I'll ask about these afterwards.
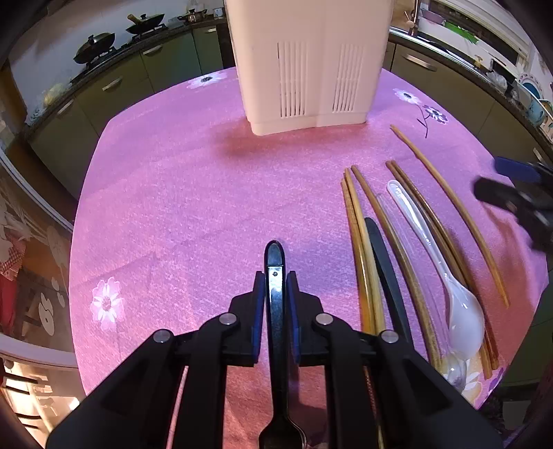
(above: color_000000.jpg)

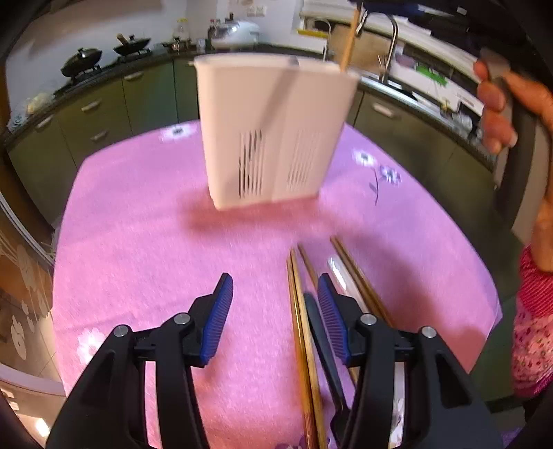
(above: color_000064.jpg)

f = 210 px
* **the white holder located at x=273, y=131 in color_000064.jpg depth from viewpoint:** 173 millimetres
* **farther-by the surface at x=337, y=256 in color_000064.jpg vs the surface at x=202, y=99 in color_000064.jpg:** 79 millimetres
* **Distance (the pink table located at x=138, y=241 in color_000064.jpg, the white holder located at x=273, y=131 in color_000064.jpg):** 177 millimetres
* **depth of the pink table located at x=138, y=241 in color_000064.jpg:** 195 millimetres
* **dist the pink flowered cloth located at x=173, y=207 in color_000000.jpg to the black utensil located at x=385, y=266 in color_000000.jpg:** 169 millimetres
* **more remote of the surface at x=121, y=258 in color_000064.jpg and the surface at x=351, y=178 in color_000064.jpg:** The surface at x=351, y=178 in color_000064.jpg
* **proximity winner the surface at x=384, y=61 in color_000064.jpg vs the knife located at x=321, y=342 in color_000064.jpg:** The knife located at x=321, y=342 in color_000064.jpg
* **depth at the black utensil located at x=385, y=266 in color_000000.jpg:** 130 millimetres
